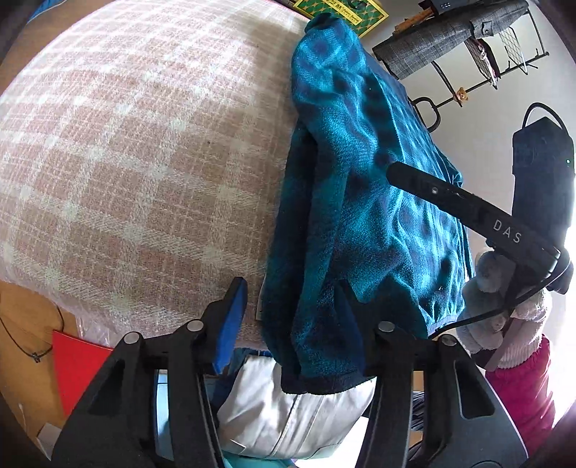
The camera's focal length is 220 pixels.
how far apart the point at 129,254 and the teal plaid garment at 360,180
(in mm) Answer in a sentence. A string stretched from the point at 129,254 to the teal plaid garment at 360,180 would measure 155 millimetres.
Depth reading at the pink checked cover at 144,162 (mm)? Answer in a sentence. The camera depth at the pink checked cover at 144,162 is 108 millimetres.
